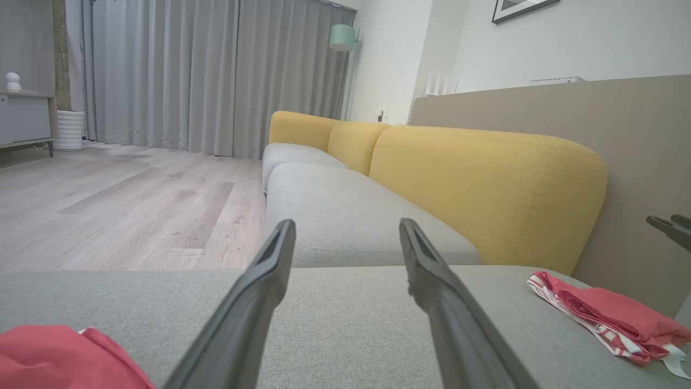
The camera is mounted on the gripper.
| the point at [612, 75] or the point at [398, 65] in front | The point at [612, 75] |
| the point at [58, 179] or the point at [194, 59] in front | The point at [58, 179] |
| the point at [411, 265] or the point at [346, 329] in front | The point at [411, 265] |
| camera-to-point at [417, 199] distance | 115 centimetres |
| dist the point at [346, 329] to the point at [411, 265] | 23 centimetres |
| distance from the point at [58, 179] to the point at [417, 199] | 219 centimetres |
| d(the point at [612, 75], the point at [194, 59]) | 361 centimetres |
